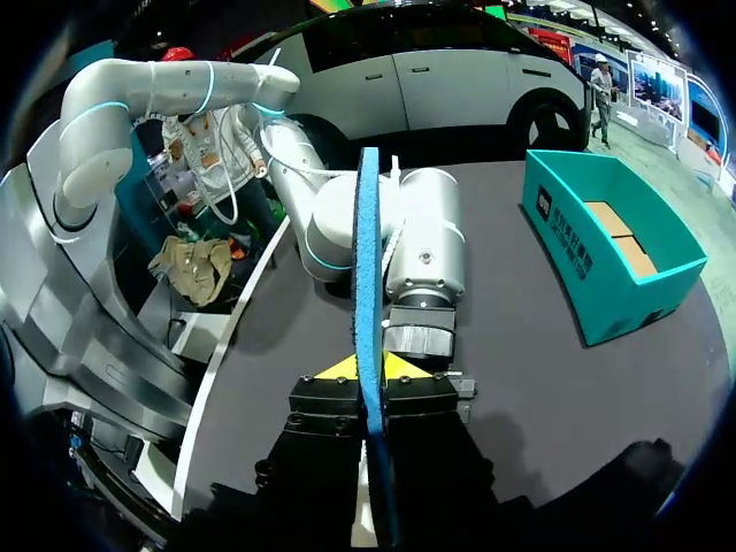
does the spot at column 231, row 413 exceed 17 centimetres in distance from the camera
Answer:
yes
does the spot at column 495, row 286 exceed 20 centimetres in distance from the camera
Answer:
yes
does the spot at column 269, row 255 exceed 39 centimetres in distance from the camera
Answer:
yes
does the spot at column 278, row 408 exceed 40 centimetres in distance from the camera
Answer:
no
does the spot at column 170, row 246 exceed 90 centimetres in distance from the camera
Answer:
yes
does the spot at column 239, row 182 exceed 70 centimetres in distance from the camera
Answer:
yes
